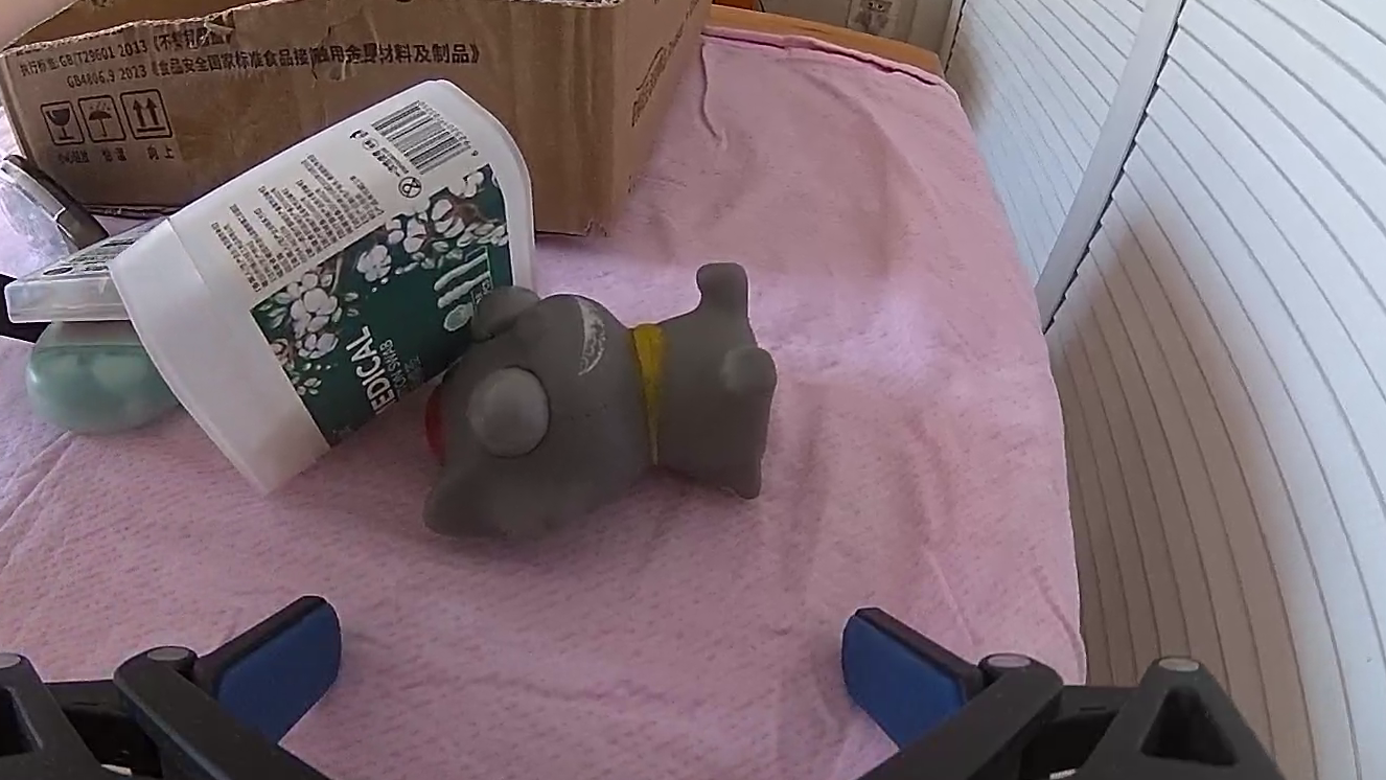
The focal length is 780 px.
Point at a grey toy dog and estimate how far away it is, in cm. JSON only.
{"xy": [558, 409], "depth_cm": 14.4}
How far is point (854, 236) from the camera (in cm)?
24.4
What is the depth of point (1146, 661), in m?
0.35
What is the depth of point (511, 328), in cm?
15.6
